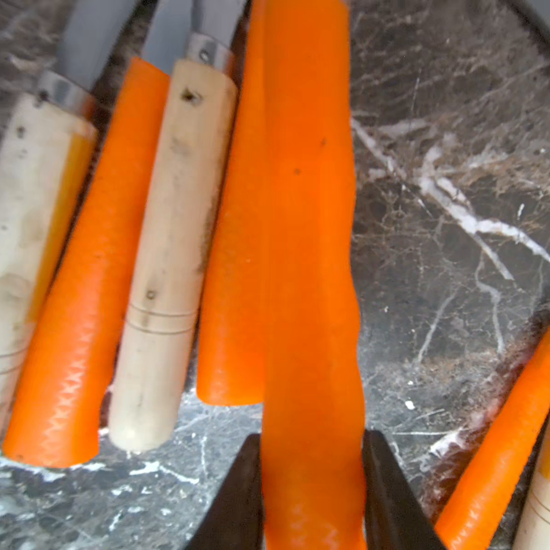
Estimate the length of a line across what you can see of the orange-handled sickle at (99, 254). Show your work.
Physical size: about 14.4 cm
Opposite edges: (45, 466), (149, 63)
Size in pixels = sqrt((149 - 45)^2 + (466 - 63)^2) = 416 px
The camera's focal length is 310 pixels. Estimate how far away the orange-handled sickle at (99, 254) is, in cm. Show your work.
Distance = focal length * physical size / size in pixels = 310 * 14.4 / 416 = 10.7 cm
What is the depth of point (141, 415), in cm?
10.9
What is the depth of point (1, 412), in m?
0.108
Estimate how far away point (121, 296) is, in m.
0.116
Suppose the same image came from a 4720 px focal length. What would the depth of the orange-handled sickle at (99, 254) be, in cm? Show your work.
Distance = focal length * physical size / size in pixels = 4720 * 14.4 / 416 = 163.4 cm
